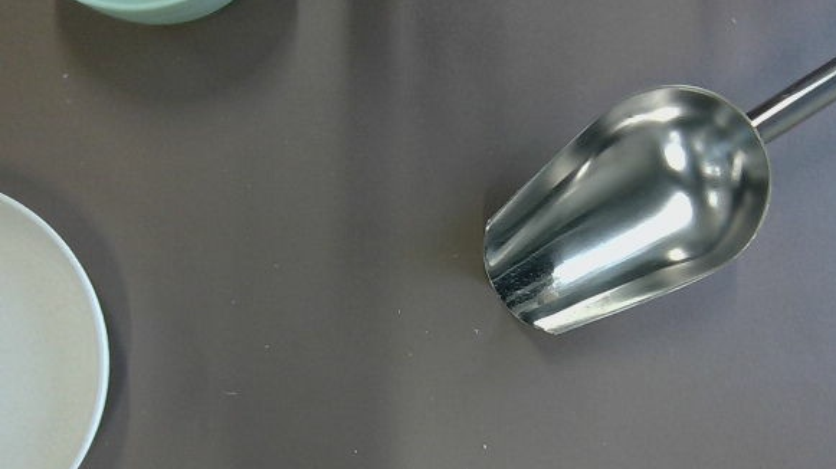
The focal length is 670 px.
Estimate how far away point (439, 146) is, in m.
0.37
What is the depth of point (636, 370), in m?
0.36
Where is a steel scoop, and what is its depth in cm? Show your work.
Location: (653, 197)
Edge pixels: (672, 86), (750, 240)
Apparent size = sqrt((750 - 672)^2 + (240 - 86)^2) = 173 px
Actual size: about 8.6 cm
Distance from the camera = focal length * actual size / apparent size = 670 * 8.6 / 173 = 33.3 cm
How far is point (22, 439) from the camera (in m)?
0.36
